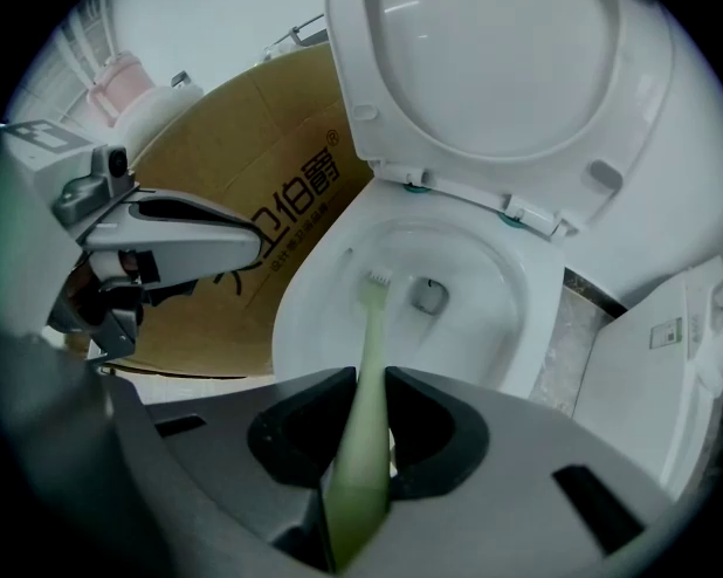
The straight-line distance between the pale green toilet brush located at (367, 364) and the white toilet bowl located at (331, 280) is 8.6 inches.
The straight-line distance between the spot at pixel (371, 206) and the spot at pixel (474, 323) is 11.3 inches.
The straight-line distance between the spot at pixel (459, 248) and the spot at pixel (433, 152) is 6.8 inches.
